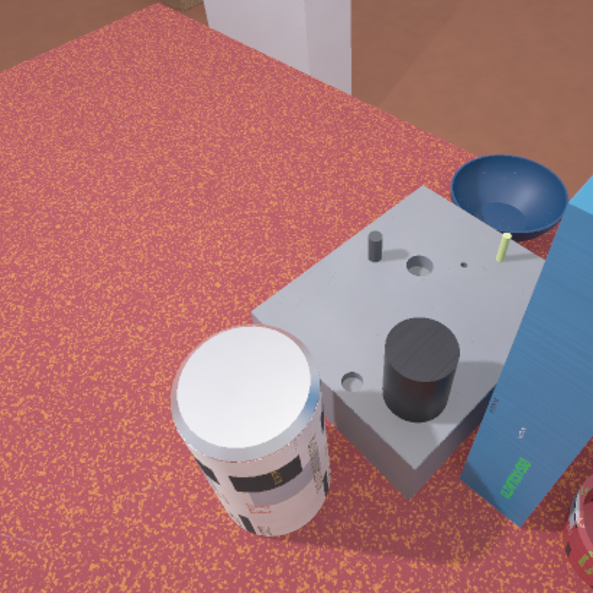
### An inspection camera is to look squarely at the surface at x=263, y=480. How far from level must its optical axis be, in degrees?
Approx. 0°.

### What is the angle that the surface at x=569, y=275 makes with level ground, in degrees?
Approx. 90°.

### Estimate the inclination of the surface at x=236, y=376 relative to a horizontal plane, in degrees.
Approx. 0°.

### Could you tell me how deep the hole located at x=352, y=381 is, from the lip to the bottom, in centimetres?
Approx. 0.7 centimetres.

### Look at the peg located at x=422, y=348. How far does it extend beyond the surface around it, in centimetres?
Approx. 4.7 centimetres.

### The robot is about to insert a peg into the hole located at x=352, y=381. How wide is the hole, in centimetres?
Approx. 1.3 centimetres.

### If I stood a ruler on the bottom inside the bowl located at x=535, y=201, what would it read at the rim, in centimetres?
Approx. 3.3 centimetres.

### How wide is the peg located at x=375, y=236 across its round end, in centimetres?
Approx. 1.0 centimetres.

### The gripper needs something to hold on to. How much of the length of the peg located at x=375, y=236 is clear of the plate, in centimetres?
Approx. 2.1 centimetres.

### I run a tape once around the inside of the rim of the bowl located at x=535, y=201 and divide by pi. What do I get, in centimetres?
Approx. 8.7 centimetres.

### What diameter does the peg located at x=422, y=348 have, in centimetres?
Approx. 3.7 centimetres.

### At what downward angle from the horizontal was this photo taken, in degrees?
Approx. 53°.

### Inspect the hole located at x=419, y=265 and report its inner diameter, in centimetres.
Approx. 1.8 centimetres.

